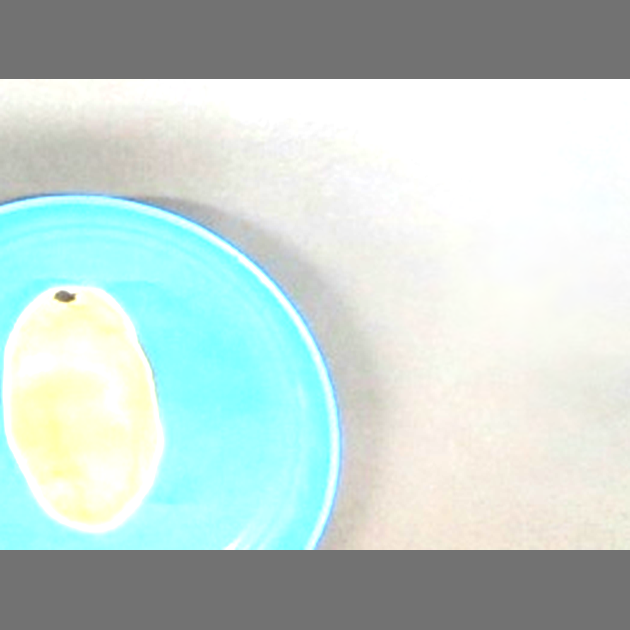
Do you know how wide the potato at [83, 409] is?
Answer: 0.053 m
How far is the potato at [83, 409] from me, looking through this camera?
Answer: 0.318 m
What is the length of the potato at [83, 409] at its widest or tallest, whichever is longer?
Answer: 0.090 m
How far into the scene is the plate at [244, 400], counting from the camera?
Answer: 0.372 m
